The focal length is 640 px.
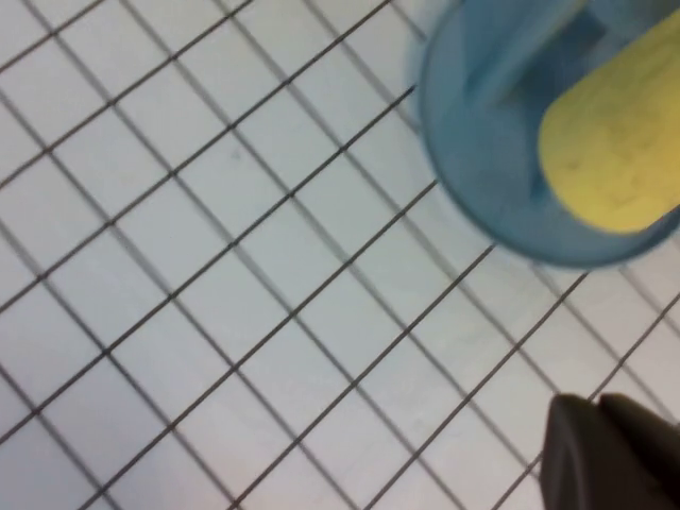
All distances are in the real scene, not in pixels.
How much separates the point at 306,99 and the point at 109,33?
0.362 feet

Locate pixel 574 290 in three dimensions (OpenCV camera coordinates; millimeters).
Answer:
(135, 12, 369)

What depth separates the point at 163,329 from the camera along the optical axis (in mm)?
327

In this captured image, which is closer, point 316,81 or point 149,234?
point 149,234

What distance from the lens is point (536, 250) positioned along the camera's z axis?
367 mm

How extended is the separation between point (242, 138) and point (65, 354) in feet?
0.47

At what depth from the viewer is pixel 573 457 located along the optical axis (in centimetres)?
9.8

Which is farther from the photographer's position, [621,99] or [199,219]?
[199,219]

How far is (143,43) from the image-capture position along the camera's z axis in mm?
352

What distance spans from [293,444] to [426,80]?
21.6 centimetres

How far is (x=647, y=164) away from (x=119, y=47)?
26.9 centimetres

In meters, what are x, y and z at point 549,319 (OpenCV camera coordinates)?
(0.119, 0.028, 0.364)

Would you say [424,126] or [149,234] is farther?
[424,126]

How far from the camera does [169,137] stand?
1.135 ft

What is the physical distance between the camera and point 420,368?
346 millimetres

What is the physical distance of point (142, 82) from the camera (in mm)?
348

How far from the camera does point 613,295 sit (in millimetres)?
373
